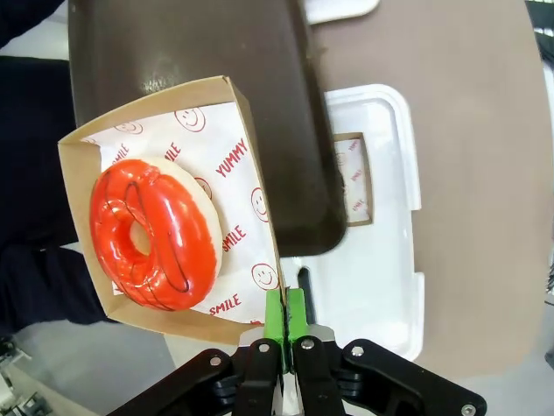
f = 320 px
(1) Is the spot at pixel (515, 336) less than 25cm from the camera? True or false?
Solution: False.
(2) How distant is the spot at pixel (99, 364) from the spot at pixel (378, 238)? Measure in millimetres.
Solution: 2848mm.
